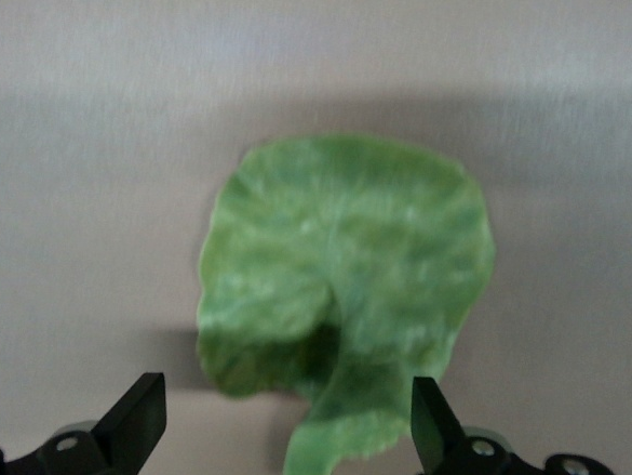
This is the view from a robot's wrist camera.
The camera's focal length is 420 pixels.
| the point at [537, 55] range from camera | 0.14 metres. |
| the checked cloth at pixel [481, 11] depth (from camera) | Not in view. |
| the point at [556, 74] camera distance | 0.14 metres. |
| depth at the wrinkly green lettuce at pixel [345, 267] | 0.15 metres. |
